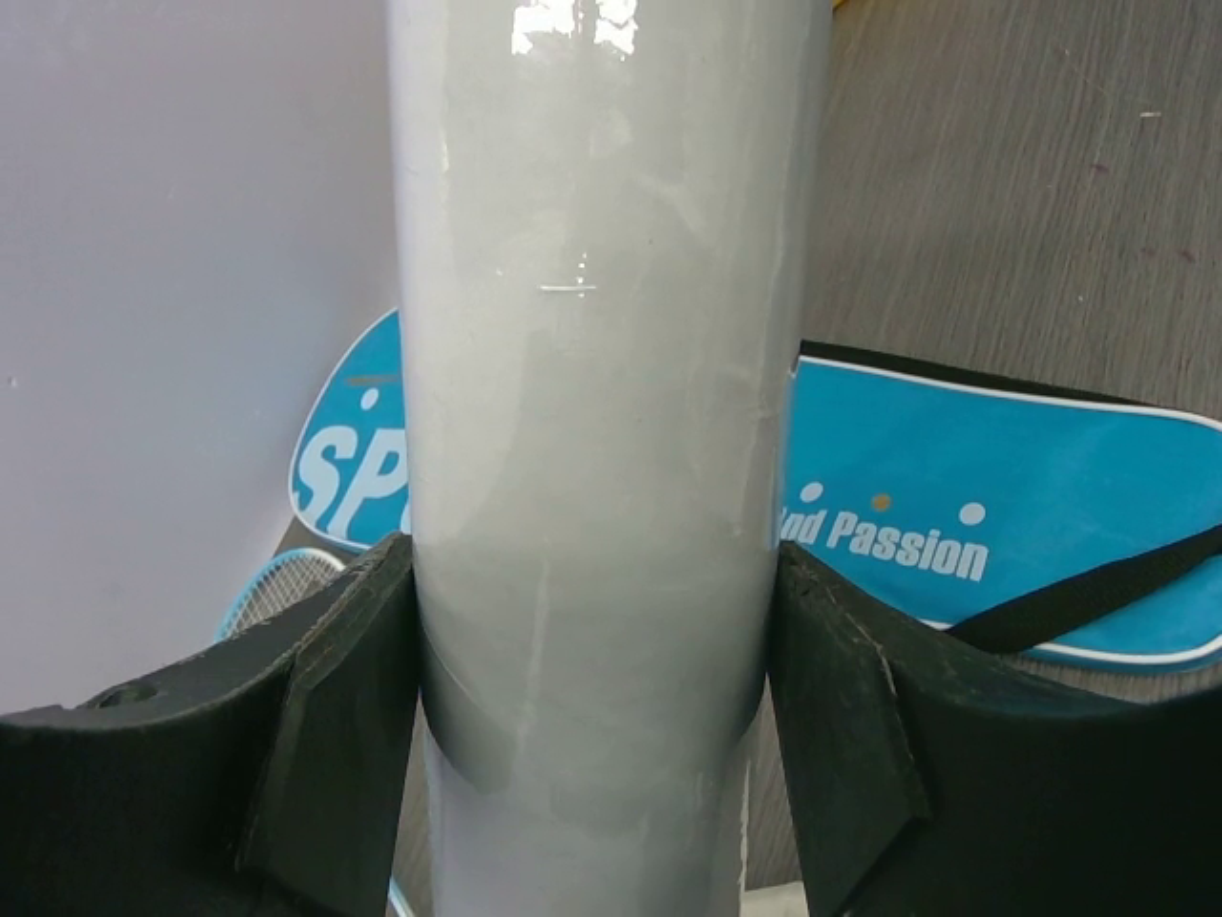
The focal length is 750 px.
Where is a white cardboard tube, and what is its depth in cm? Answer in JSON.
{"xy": [604, 157], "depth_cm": 9.0}
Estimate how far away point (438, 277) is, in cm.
10.0
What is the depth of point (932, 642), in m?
0.091
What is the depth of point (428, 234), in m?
0.099
